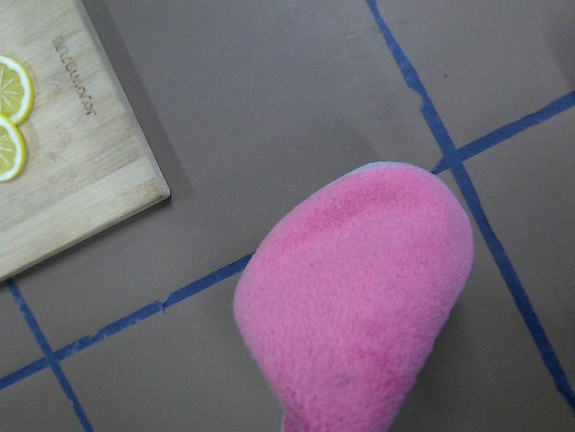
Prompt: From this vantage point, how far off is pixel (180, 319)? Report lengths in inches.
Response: 14.3 inches

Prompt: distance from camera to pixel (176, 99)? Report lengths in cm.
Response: 34.4 centimeters

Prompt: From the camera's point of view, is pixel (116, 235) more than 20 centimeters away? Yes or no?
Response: Yes

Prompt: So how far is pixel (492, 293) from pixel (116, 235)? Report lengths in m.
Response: 0.315 meters

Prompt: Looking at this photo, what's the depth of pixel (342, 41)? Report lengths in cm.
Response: 31.9 centimeters

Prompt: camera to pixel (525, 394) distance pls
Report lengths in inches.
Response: 12.7 inches

